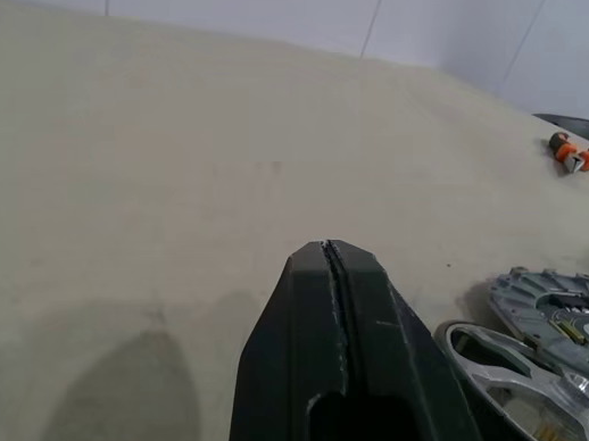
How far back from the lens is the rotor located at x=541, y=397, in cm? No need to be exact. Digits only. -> 13
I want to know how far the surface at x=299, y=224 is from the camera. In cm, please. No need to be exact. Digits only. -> 21
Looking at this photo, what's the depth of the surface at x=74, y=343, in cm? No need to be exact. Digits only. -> 12
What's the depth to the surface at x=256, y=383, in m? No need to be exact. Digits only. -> 0.06
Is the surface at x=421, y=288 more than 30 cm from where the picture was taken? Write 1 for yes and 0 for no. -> 0
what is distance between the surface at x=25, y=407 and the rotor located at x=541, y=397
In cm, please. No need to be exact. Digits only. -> 14
